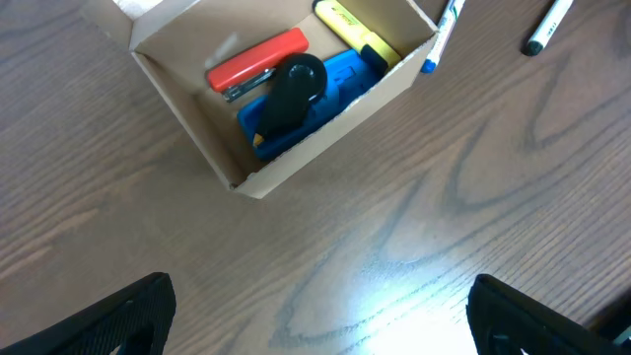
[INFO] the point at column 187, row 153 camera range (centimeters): 33.3
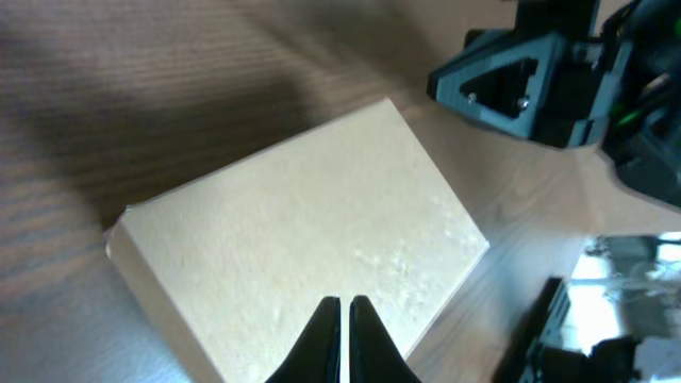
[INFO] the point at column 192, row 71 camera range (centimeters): 27.1
